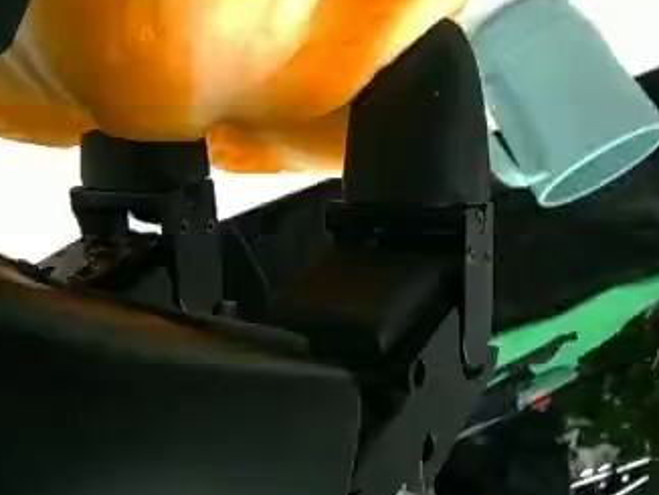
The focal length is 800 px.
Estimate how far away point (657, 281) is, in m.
1.037
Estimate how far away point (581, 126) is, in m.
0.392
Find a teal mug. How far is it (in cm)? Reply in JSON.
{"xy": [573, 118], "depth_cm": 39.5}
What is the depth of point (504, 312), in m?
0.891
